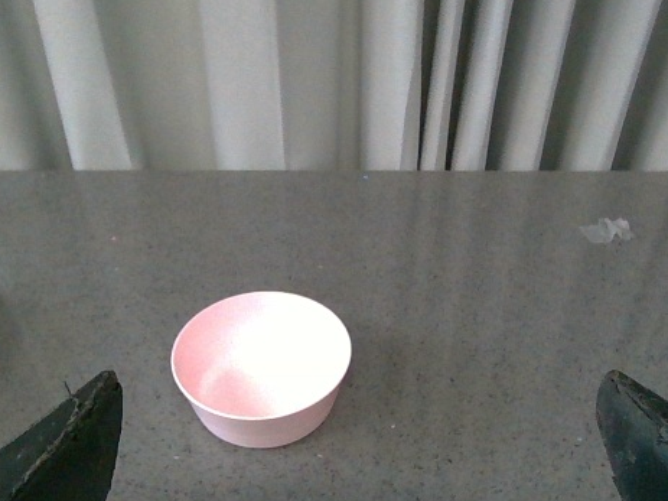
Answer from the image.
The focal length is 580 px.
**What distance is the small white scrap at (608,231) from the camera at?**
The small white scrap at (608,231) sits about 60.8 centimeters away.

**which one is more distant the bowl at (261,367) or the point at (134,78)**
The point at (134,78) is the farther one.

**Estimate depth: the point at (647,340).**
46.5 centimeters from the camera.

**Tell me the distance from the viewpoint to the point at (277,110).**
67.2 centimeters or so.

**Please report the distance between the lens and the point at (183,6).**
Somewhere near 62.6 centimeters.

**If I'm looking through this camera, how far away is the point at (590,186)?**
Looks like 69.7 centimeters.

